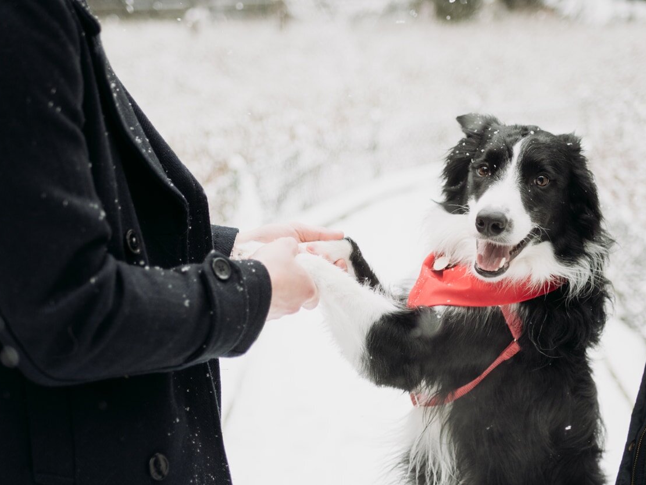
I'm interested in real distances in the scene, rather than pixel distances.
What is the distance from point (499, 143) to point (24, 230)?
5.50 feet

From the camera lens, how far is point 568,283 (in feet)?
6.03

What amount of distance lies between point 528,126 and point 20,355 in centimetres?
183

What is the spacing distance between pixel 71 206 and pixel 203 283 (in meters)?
0.24

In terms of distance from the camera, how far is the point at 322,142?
5344 millimetres

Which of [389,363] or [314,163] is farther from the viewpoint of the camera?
[314,163]

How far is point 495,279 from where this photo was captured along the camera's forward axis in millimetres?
1781

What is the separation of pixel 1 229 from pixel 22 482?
1.37 ft

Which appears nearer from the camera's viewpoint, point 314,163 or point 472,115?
point 472,115

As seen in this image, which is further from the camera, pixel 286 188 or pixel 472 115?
pixel 286 188

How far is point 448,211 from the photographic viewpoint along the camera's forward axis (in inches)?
82.3

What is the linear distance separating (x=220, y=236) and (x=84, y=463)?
727mm

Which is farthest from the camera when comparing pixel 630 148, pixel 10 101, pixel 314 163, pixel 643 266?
pixel 314 163

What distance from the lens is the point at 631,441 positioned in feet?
3.69

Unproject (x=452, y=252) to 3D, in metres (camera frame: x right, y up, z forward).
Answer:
(0.51, -0.04, 2.05)

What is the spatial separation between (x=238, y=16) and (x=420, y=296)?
186 inches

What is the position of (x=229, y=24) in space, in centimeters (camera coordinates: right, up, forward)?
(-99, 232, 553)

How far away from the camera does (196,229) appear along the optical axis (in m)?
1.15

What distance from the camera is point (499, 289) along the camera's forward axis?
72.0 inches

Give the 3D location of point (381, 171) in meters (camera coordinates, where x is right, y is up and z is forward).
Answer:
(0.65, 0.79, 5.81)

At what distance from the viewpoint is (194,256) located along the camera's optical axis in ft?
3.80

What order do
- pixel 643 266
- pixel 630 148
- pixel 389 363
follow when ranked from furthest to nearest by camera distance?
pixel 630 148
pixel 643 266
pixel 389 363

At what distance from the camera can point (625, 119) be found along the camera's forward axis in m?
4.67
